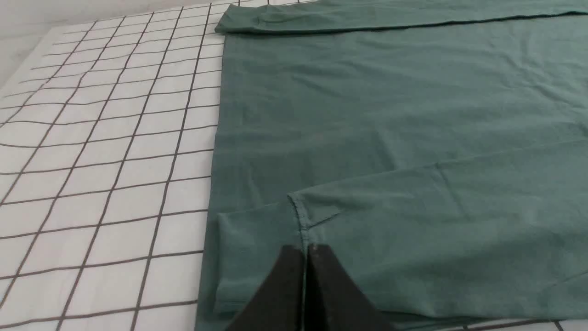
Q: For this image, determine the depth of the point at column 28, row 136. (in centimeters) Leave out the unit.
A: 42.7
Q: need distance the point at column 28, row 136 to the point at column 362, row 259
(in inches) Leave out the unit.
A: 14.4
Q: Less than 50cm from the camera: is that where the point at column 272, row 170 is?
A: Yep
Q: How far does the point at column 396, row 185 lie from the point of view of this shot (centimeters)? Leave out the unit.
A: 32.6
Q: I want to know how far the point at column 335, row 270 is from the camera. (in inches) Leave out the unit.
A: 3.9
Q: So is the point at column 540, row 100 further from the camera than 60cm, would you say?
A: Nope
